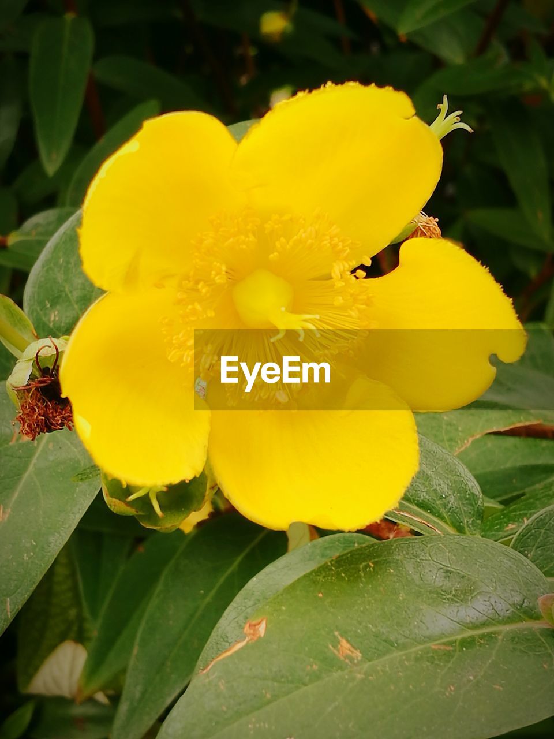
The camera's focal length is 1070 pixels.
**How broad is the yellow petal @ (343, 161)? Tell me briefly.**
Measured across, the yellow petal @ (343, 161) comes to 25mm.

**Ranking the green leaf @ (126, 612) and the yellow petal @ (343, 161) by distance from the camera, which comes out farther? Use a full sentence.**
Between the green leaf @ (126, 612) and the yellow petal @ (343, 161), the greater distance from the camera belongs to the green leaf.

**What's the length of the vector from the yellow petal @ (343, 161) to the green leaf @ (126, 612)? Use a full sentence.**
Taking depth into account, the yellow petal @ (343, 161) and the green leaf @ (126, 612) are 82mm apart.

